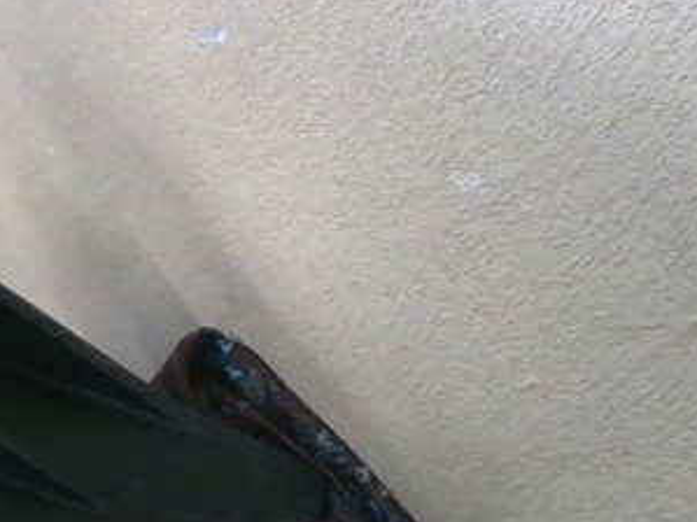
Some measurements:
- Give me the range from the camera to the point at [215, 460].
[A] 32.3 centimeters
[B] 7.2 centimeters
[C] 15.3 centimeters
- C
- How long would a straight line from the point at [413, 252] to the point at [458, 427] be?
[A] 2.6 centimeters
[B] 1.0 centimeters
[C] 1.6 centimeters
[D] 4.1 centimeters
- A
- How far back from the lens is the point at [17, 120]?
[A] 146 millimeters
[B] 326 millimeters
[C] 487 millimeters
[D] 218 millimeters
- D
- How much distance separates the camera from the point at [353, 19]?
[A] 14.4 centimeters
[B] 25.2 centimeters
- A
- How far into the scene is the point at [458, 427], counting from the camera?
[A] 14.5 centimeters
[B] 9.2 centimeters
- A
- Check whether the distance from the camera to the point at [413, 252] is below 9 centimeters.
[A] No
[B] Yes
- A
